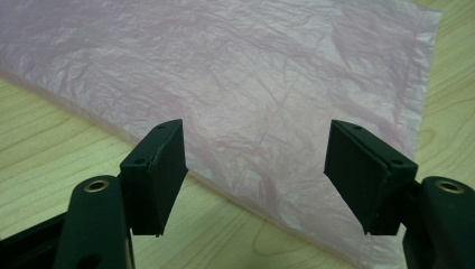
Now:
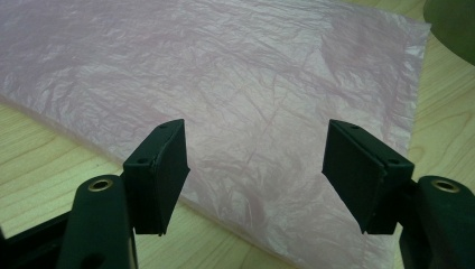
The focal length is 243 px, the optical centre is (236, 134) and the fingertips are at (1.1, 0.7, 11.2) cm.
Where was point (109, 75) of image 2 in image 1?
[121, 58]
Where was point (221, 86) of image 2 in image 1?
[232, 70]
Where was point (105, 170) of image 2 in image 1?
[119, 150]
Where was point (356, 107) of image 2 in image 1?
[367, 90]
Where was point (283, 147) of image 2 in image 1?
[295, 128]
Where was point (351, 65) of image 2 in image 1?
[361, 51]
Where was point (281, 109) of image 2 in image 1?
[293, 92]
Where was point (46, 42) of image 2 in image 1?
[58, 24]
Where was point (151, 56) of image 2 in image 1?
[163, 40]
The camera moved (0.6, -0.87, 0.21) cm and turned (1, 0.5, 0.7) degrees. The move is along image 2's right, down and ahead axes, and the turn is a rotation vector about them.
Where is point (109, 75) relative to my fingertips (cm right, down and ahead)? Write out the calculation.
Match in image 1: (121, 58)
Lens distortion: small
Corrected for the turn = (121, 58) rotated by (-1, -0.5, -0.7) degrees = (118, 64)
Parallax in y = 64 - 75 = -11 px
Pixels from centre = 64 - 134 = -70 px
Depth = (focal length × move down - pixels from centre × move ahead) / parallax = (243 × (-0.87) - (-70) × 0.21) / (-11) = (-211.41 - (-14.7)) / (-11) = -196.71 / (-11) = 17.9 cm
Right of the camera = (x - centre x) × depth / focal length = (109 - 236) × 17.9 / 243 = -9.4 cm
Down from the camera = (y - centre y) × depth / focal length = (75 - 134) × 17.9 / 243 = -4.3 cm
From the fingertips = (right, down, depth) - fingertips = (-9.4, -4.3, 17.9) - (1.1, 0.7, 11.2) = (-10.5, -5.0, 6.7) cm
If I closed now, would that point be between the fingertips? no
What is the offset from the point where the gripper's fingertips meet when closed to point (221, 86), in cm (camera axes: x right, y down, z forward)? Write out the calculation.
Match in image 1: (232, 70)
Lens distortion: small, but the point shifts too little to triangulate reliably
Depth by eye ≈ 16.5 cm
Right of the camera = (x - centre x) × depth / focal length = (221 - 236) × 16.5 / 243 = -1.0 cm
Down from the camera = (y - centre y) × depth / focal length = (86 - 134) × 16.5 / 243 = -3.3 cm
From the fingertips = (right, down, depth) - fingertips = (-1.0, -3.3, 16.5) - (1.1, 0.7, 11.2) = (-2.1, -4.0, 5.3) cm
If I closed now, would that point be between the fingertips? no
